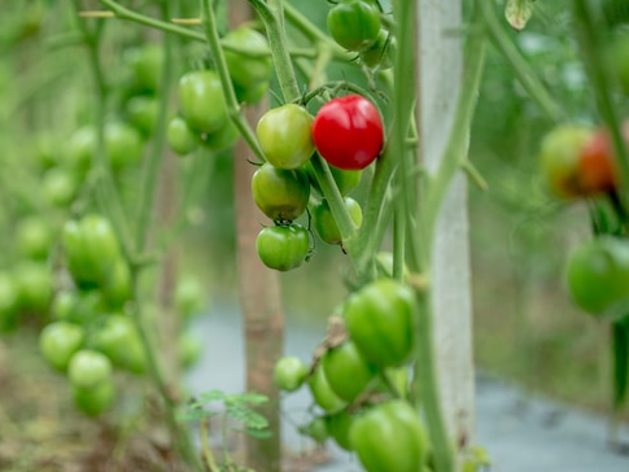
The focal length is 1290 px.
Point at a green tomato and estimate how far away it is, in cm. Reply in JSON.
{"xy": [383, 322], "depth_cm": 84.0}
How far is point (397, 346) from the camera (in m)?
0.84
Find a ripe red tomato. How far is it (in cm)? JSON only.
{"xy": [349, 132], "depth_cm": 91.8}
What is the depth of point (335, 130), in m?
0.92
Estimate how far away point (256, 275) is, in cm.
142.2
